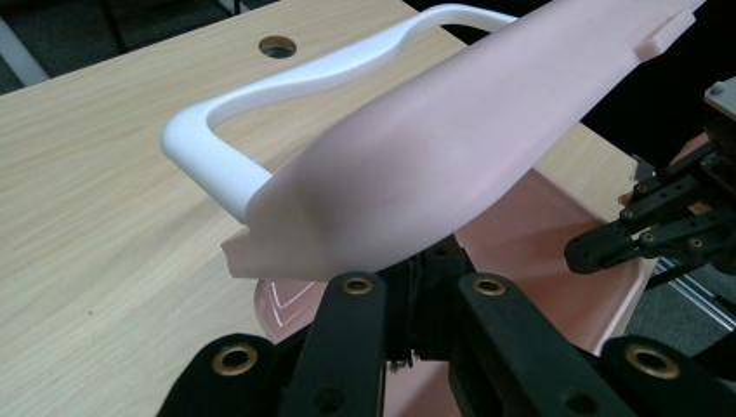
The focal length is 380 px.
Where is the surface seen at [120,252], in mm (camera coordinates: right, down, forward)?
(-209, 37, 317)

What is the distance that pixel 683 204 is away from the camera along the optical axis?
0.795 feet

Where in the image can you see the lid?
(452,148)

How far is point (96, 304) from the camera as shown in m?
0.292

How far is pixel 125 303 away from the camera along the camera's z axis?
0.296 m

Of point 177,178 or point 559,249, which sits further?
point 177,178

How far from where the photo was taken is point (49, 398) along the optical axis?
256 millimetres

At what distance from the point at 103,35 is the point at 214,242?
4.770 ft

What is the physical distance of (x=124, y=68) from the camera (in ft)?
1.412

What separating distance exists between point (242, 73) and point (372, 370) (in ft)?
1.561

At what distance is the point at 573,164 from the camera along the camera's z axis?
0.478 m

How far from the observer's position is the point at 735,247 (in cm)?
21.1

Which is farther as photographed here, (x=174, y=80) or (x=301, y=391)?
(x=174, y=80)

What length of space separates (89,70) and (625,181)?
0.658 meters

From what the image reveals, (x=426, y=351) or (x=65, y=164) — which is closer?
(x=426, y=351)

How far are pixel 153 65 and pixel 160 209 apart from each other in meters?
0.206

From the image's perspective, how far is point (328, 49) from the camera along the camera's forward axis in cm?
51.6

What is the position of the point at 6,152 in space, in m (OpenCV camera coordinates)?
(-0.336, -0.053, 0.348)
